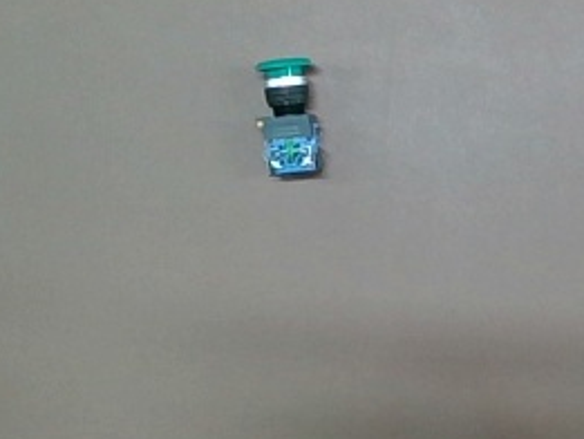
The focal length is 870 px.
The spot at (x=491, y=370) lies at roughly 0.603 m from the camera.
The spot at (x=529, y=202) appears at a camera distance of 0.592 m.
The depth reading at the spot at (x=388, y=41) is 0.606 m.
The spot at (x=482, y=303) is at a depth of 0.602 m.
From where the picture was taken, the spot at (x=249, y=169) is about 0.631 m away.
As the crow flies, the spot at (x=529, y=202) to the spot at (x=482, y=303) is 0.079 m.
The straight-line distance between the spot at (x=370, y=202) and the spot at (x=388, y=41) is 0.115 m.
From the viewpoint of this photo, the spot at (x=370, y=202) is 0.615 m away.
